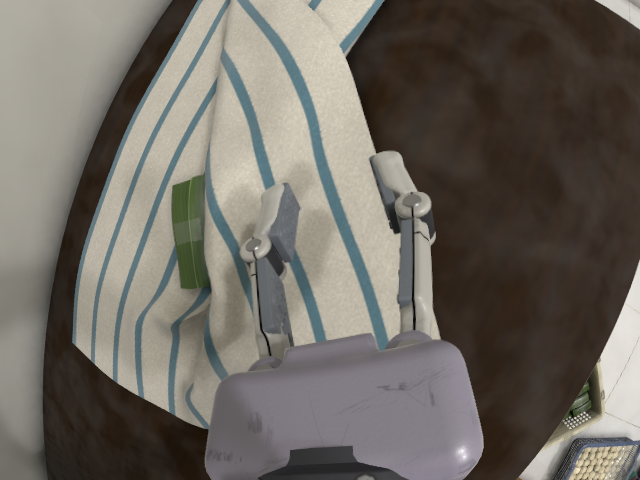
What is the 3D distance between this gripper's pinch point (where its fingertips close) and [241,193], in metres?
0.087

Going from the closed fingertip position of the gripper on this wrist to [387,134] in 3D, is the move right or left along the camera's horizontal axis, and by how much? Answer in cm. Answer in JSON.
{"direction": "right", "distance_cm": 3.8}

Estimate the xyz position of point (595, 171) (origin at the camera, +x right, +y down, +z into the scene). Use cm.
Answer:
(19.0, -4.7, 16.0)

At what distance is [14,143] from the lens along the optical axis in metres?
0.196

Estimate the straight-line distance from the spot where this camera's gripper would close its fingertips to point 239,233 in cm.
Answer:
8.9

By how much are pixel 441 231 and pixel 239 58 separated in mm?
186

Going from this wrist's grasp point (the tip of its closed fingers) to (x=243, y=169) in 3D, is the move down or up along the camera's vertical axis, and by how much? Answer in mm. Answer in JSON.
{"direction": "up", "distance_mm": 29}

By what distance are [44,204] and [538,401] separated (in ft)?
1.581

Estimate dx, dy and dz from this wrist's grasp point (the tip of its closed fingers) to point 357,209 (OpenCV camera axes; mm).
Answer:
(18, -4, 73)

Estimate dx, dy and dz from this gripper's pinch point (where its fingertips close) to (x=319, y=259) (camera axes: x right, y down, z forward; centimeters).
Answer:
(-0.6, 2.8, 7.8)

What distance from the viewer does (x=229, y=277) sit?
0.188 m

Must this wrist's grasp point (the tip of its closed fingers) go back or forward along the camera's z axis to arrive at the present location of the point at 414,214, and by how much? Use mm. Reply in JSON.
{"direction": "back", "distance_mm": 33}

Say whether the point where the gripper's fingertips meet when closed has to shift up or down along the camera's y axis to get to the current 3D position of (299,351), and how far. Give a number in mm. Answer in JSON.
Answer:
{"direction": "down", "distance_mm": 39}

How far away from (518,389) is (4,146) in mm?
467

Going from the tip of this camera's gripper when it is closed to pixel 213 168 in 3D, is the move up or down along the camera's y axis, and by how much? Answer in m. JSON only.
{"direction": "up", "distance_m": 0.032}

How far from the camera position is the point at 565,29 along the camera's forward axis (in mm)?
163

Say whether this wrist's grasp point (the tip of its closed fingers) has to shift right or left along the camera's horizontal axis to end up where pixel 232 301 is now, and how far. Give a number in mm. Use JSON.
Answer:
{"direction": "left", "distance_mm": 59}

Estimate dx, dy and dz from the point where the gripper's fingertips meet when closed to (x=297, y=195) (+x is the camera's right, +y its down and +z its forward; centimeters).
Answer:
(-2.0, -1.4, 7.9)

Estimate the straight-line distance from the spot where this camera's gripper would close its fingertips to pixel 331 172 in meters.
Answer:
0.083

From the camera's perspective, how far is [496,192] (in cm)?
18.0
